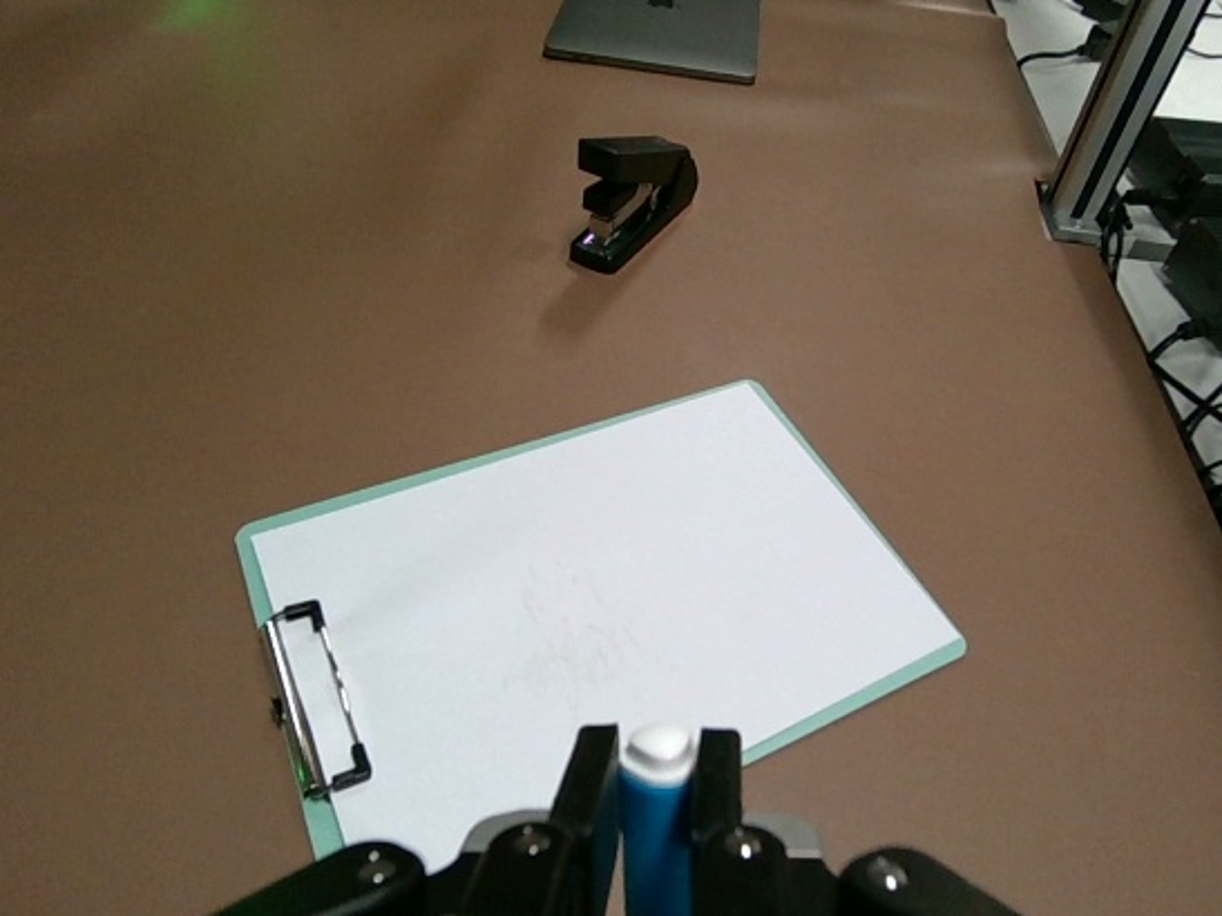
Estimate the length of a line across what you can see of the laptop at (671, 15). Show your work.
Physical size ≈ 20.9 cm
Edges: (564, 1), (757, 27)
Size in pixels = √((757 - 564)² + (27 - 1)²) = 195 px
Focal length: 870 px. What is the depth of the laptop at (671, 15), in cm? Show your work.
Distance from the camera = focal length · physical size / size in pixels = 870 · 20.9 / 195 = 93.2 cm
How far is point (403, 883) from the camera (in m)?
0.11
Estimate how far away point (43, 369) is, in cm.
49.1
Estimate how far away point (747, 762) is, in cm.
38.6
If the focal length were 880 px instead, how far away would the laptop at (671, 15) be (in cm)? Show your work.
Distance from the camera = focal length · physical size / size in pixels = 880 · 20.9 / 195 = 94.3 cm
